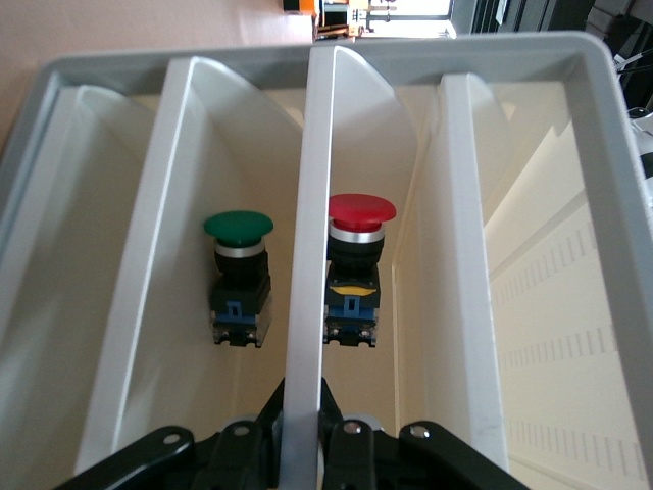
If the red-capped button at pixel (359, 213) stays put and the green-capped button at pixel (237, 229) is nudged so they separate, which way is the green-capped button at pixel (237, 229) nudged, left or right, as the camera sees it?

Left

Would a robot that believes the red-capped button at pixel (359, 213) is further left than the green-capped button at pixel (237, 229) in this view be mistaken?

Yes

